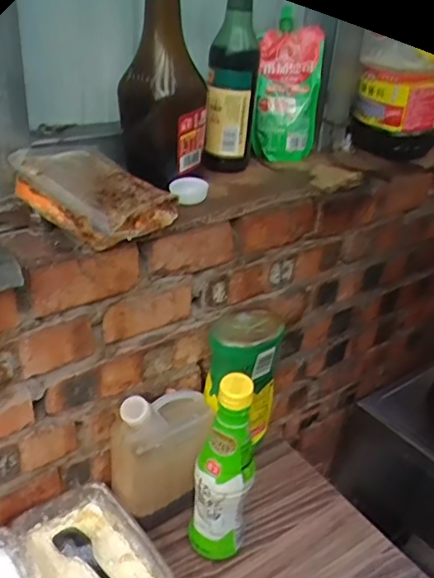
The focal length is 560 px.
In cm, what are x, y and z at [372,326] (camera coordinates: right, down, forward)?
(28.2, 6.9, 101.1)

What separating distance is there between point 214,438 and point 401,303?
1.774ft

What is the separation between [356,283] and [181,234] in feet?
1.239

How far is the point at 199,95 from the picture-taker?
621 millimetres

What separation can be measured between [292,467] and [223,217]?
381 mm

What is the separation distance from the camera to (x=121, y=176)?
605mm

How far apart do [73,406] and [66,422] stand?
2.0 centimetres

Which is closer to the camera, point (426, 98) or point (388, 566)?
point (388, 566)

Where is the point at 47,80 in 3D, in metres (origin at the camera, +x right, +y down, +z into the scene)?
(-0.194, -0.239, 0.639)

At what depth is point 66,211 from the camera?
51.4 cm

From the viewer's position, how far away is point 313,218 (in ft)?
2.374

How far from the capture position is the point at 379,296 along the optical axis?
95.8 cm

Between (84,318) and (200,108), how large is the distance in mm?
272

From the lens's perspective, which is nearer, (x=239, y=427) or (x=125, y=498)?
(x=239, y=427)

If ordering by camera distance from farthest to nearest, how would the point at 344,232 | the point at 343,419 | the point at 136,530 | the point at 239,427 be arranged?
the point at 343,419
the point at 344,232
the point at 136,530
the point at 239,427

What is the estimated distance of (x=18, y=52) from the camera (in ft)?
1.716

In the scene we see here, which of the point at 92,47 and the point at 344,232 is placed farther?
the point at 344,232

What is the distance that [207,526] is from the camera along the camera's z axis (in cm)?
62.3

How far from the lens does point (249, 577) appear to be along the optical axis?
641 millimetres

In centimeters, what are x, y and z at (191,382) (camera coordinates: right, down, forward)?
(-3.2, 11.8, 70.5)

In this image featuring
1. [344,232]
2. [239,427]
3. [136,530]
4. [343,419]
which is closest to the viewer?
[239,427]

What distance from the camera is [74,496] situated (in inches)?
26.25

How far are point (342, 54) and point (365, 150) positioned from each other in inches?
5.74
